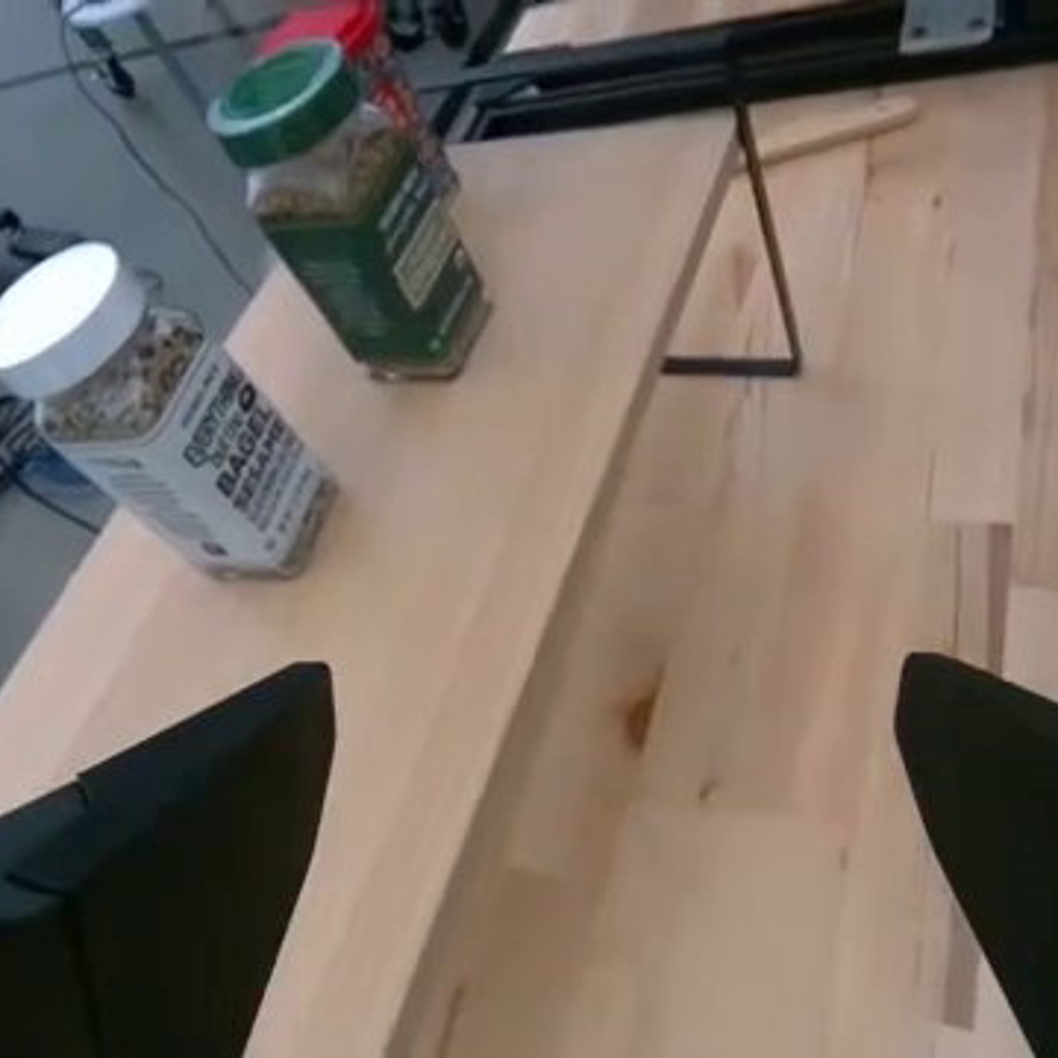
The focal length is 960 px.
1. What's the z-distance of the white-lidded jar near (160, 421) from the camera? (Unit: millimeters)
Maybe 255 millimeters.
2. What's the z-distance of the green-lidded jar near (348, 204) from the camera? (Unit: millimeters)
Maybe 283 millimeters.
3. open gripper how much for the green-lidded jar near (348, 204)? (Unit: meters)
Looks like 0.054 meters.
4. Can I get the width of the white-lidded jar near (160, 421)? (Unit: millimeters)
roughly 52 millimeters
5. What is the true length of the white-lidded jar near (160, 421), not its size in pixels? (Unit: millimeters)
It's 112 millimeters long.
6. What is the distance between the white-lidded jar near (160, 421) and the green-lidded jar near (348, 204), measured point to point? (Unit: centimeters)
Close to 8.6 centimeters.
